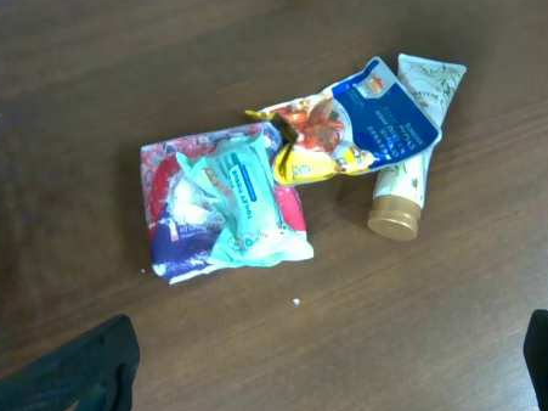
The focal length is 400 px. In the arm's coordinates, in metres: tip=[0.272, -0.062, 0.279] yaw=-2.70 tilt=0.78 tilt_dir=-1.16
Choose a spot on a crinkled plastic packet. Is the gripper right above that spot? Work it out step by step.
Crinkled plastic packet: pixel (359, 127)
Where the gripper would land: (322, 332)
Error right in the image ≈ 0.033 m
Error up in the image ≈ 0.194 m
Image right, in the arm's axes = (cos(yaw), sin(yaw)) = (cos(-2.70), sin(-2.70)) = (-0.904, -0.427)
Image up, in the arm's axes = (-sin(yaw), cos(yaw)) = (0.427, -0.904)
Move = error right * image right + error up * image up = 0.033 * (-0.904, -0.427) + 0.194 * (0.427, -0.904) = (0.053, -0.189) m
Target = tip + move = (0.272, -0.062) + (0.053, -0.189) = (0.325, -0.251) m
Distance to move = sqrt(0.053^2 + (-0.189)^2) = 0.196 m
Lined up (within 0.02 m)? 0.196 >= 0.02, so no
